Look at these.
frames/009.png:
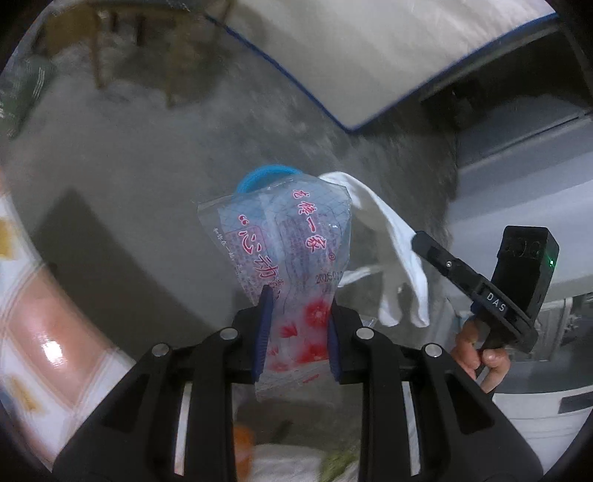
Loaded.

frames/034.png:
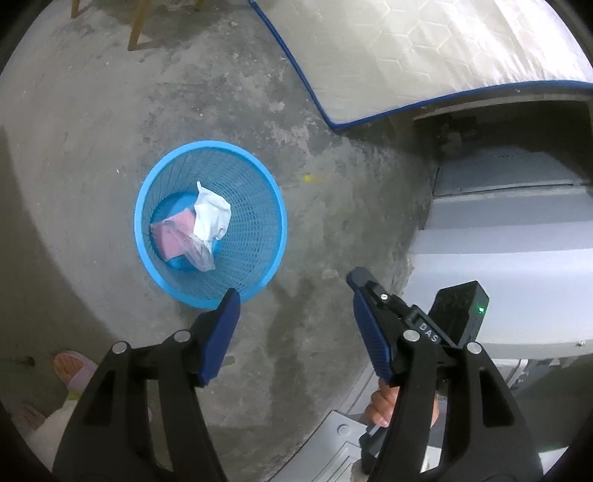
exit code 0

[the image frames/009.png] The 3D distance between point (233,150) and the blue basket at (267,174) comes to 28.7 centimetres.
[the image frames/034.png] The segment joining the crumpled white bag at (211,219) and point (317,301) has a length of 48.7 centimetres.
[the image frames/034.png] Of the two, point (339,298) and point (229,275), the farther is point (339,298).
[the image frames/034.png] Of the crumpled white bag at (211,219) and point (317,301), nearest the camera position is the crumpled white bag at (211,219).
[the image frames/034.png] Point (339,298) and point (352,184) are 48.0 centimetres apart.
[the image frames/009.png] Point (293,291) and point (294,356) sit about 4.0 centimetres from each other.
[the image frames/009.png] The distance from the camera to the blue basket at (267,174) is 50.8 centimetres.
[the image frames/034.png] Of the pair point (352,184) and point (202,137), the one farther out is point (352,184).
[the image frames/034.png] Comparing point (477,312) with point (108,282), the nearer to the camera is point (477,312).
